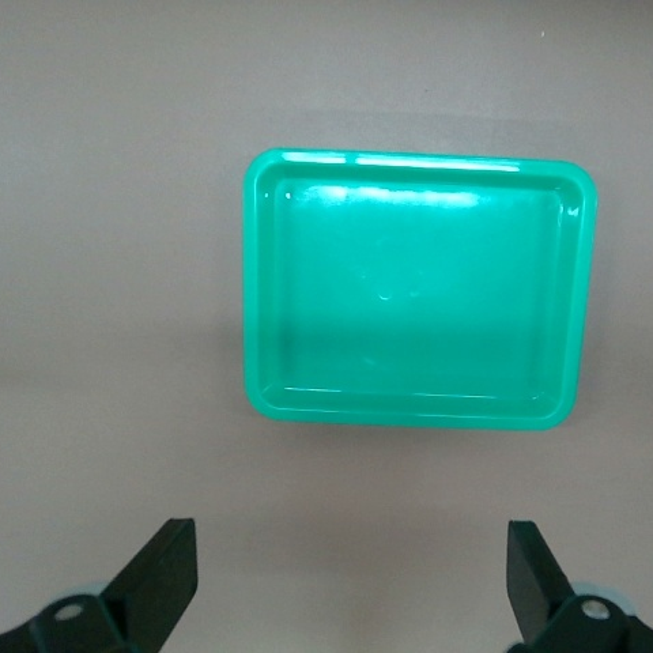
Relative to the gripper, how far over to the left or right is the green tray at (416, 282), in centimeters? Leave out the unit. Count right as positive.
4

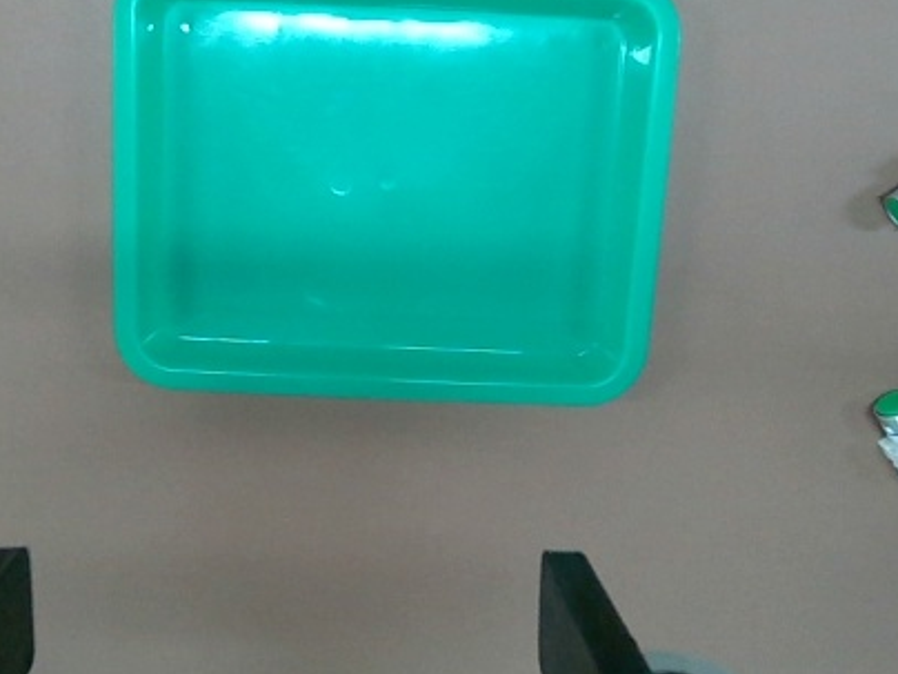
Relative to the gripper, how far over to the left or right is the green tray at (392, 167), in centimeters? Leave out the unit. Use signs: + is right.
4

